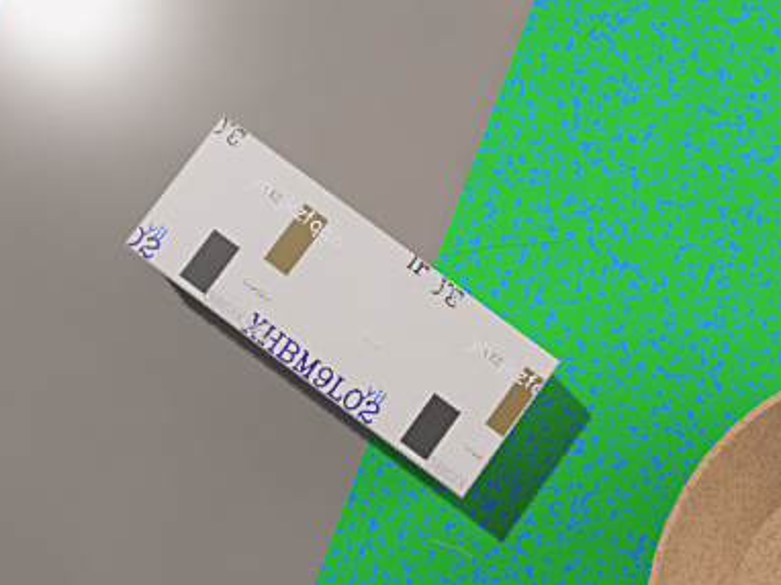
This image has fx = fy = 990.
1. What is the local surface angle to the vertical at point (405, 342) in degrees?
90
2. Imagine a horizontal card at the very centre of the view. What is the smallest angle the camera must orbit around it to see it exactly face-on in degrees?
4
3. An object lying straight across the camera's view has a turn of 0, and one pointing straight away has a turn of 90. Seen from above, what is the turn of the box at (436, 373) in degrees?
36
